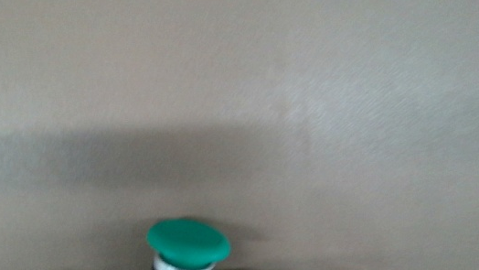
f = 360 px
gripper aperture needed for the round green cap?
A) 3.6 cm
B) 2.6 cm
C) 1.3 cm
D) 1.8 cm
A)

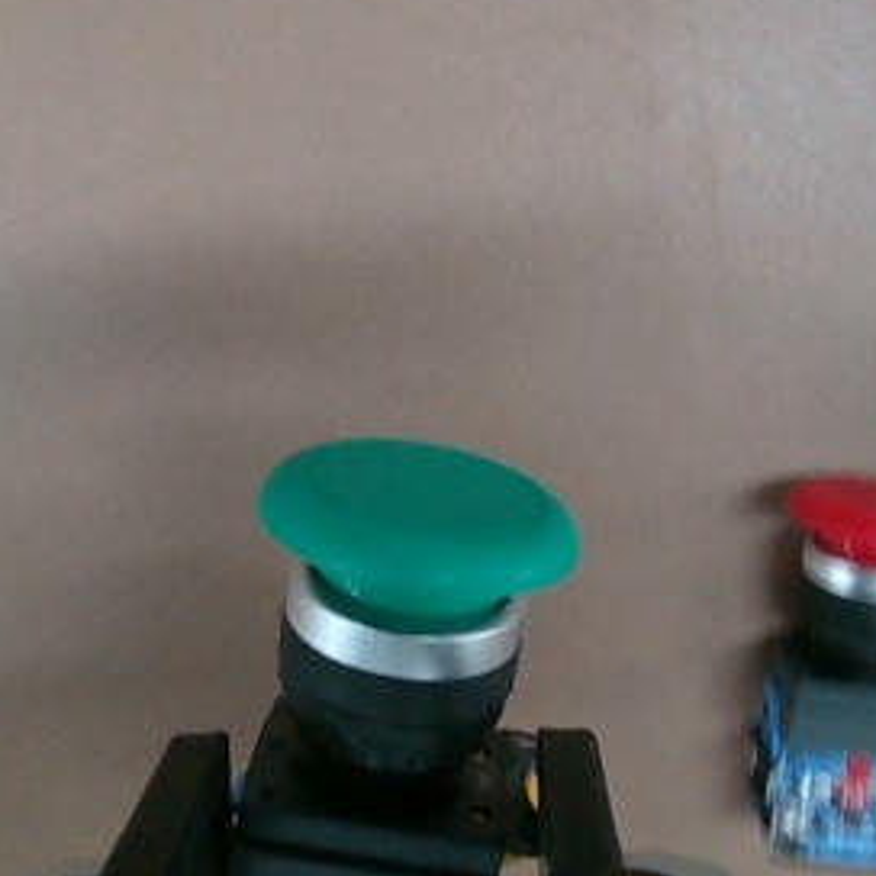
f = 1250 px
gripper aperture needed for the green cap?
A) 3.7 cm
B) 0.9 cm
C) 2.3 cm
D) 1.4 cm
A)

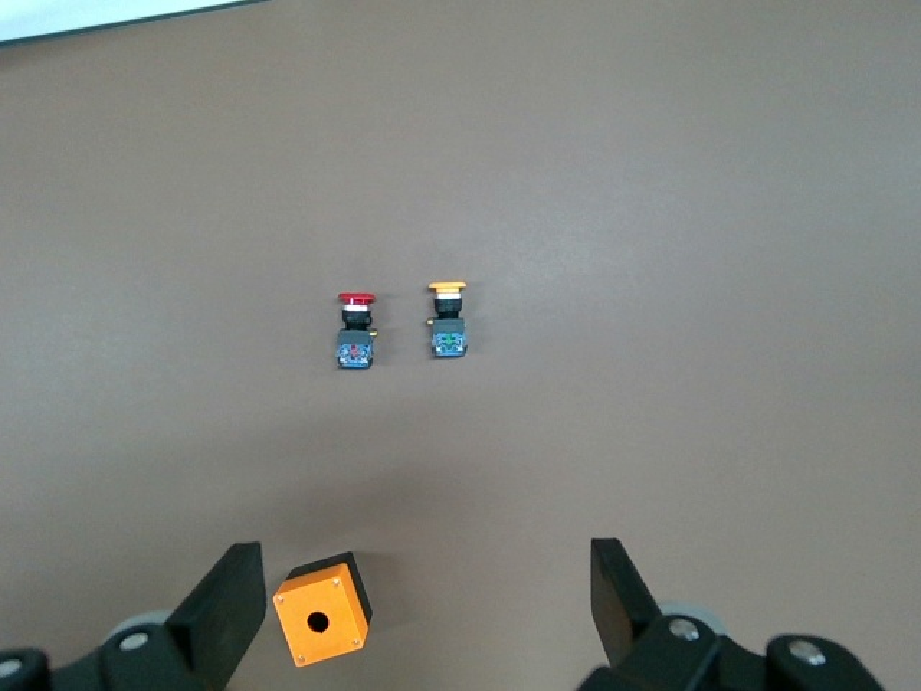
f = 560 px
gripper aperture needed for the orange-capped push button?
A) 12.1 cm
B) 17.0 cm
C) 8.7 cm
D) 6.2 cm
C)

